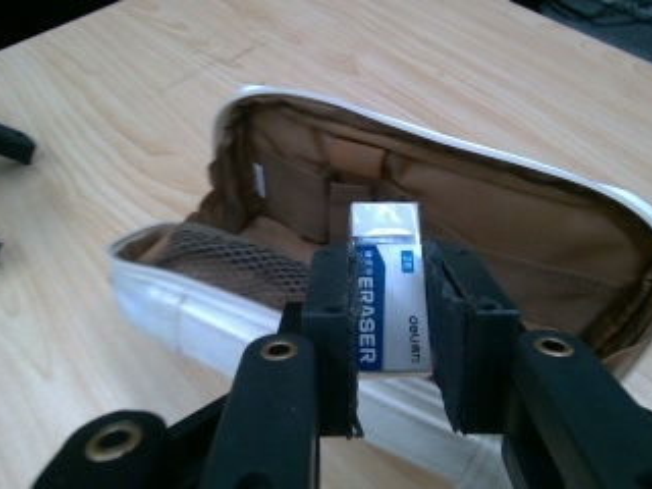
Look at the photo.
How far away from the viewer does the white eraser at column 388, row 286 sit? Measure in cm. Answer: ~9.3 centimetres.
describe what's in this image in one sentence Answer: A black gripper is holding a wrapped Deli eraser in front of an open zip-up pouch on a wood-grain table.
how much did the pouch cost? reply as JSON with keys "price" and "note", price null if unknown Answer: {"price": null, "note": "can't tell the price from the photo"}
Determine whether the spot at pixel column 555, row 182 is positioned at a distance of less than 7.4 centimetres from the camera. Yes or no? Answer: No.
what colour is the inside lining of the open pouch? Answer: Brown
